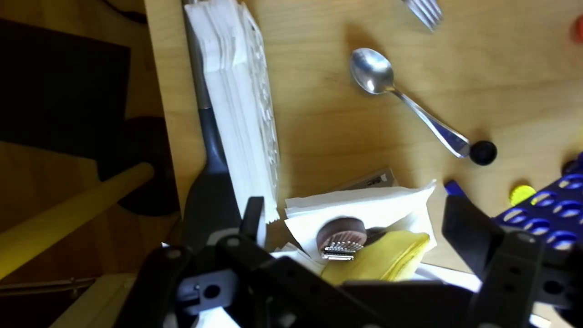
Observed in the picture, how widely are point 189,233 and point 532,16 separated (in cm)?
46.2

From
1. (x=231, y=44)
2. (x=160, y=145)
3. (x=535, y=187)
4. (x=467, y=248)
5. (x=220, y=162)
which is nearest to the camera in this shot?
(x=467, y=248)

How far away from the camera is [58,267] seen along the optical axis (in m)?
1.243

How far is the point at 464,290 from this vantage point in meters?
0.093

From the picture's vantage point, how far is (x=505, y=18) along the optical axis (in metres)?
0.378

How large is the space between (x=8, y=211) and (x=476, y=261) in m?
1.543

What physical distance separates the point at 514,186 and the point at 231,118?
385 millimetres

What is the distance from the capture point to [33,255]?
1.871ft

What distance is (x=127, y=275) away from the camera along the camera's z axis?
1235 millimetres

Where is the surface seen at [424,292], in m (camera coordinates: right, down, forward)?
(0.036, 0.035, 0.092)

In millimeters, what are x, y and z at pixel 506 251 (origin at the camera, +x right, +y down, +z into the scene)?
(65, 26, 103)

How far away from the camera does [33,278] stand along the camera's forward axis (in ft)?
4.105

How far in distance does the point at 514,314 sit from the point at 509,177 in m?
0.419

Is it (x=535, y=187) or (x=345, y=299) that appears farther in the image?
(x=535, y=187)

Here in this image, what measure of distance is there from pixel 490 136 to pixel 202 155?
35.3 cm

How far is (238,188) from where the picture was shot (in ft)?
0.803

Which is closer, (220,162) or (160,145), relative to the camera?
(220,162)

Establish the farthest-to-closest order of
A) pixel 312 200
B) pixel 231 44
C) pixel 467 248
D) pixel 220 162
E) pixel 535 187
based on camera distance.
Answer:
pixel 535 187
pixel 220 162
pixel 312 200
pixel 231 44
pixel 467 248

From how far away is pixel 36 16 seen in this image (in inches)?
41.14

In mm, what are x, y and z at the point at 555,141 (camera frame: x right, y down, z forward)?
(324, -31, 414)

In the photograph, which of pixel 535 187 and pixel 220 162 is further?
pixel 535 187

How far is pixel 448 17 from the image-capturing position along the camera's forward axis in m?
0.377
